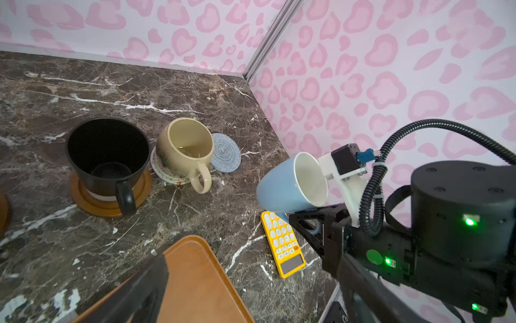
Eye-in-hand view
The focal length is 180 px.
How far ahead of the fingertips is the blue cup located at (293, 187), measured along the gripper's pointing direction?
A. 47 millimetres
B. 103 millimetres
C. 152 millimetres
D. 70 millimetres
C. 152 millimetres
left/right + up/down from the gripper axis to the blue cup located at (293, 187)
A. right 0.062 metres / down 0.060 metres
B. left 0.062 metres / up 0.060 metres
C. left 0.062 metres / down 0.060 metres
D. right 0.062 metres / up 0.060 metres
A. right 0.062 metres / down 0.060 metres
